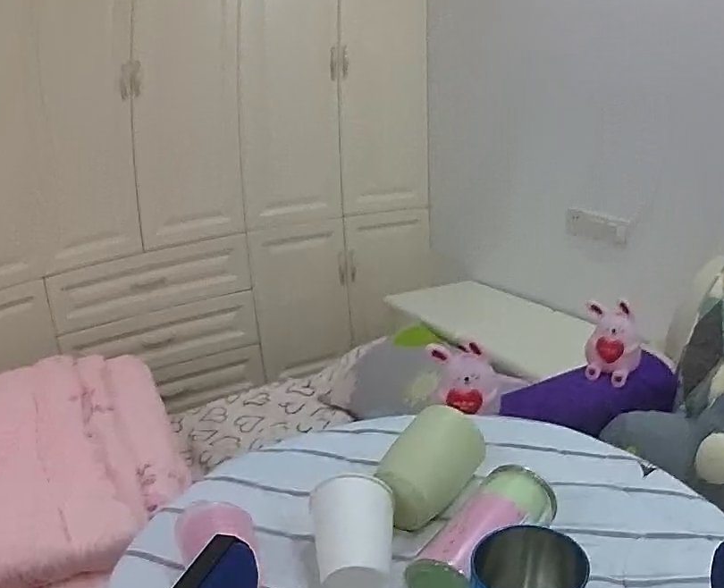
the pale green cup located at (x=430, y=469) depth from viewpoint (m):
0.4
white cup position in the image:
(x=352, y=540)
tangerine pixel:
Not in view
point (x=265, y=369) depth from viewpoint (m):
2.2
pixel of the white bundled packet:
No white bundled packet visible
